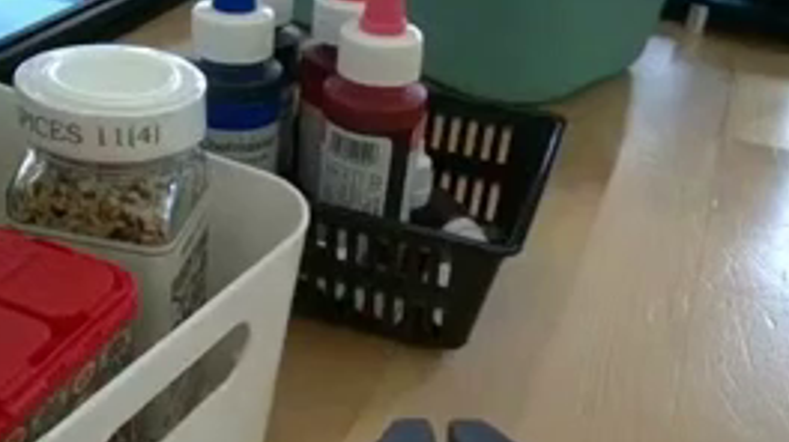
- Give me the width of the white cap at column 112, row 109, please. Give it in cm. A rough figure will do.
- Around 4cm, I'd say.
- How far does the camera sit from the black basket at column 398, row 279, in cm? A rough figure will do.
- That's 33cm.
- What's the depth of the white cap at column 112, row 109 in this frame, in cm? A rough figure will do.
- Roughly 21cm from the viewpoint.
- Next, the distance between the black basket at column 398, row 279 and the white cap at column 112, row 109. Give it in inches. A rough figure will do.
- Around 5in, point to point.
